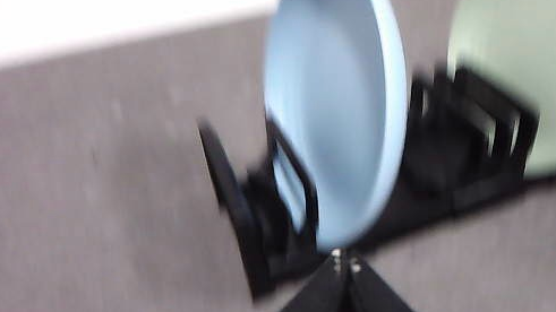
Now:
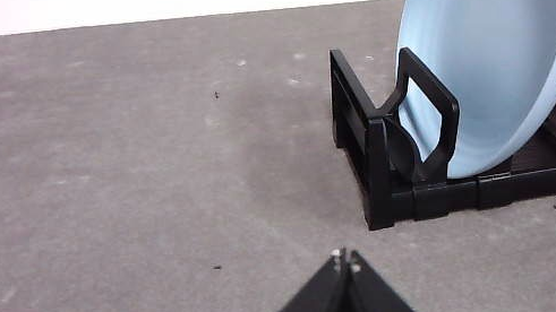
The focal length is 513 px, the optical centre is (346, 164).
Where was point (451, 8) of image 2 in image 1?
[308, 72]
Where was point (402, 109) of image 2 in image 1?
[276, 167]
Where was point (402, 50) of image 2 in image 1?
[268, 116]
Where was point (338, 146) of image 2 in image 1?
[220, 208]
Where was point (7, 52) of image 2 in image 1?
out of view
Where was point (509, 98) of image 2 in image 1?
[359, 173]
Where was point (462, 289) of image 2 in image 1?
out of view
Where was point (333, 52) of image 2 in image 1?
[202, 125]
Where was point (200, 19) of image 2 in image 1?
[70, 54]
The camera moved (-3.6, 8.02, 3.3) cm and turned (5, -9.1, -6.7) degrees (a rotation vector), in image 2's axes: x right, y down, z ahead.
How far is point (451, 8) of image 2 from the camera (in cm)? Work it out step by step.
Same point in image 1: (308, 72)
Lens distortion: small
With the camera's turn undone = (308, 72) rotated by (-5, 9.1, 6.7) degrees = (398, 118)
Disparity in y = 118 - 8 = 110 px
Pixels from centre = 118 - 164 = -46 px
Depth = (focal length * move down - pixels from centre * move ahead) / disparity = (513 * 8.02 - (-46) * 3.3) / 110 = (4114.26 - (-151.8)) / 110 = 4266.06 / 110 = 38.8 cm
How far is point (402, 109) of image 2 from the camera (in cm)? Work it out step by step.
Same point in image 1: (276, 167)
Lens distortion: small
With the camera's turn undone = (276, 167) rotated by (-5, 9.1, 6.7) degrees = (355, 208)
Disparity in y = 208 - 109 = 99 px
Pixels from centre = 208 - 164 = 44 px
Depth = (focal length * move down - pixels from centre * move ahead) / disparity = (513 * 8.02 - 44 * 3.3) / 99 = (4114.26 - 145.2) / 99 = 3969.06 / 99 = 40.1 cm
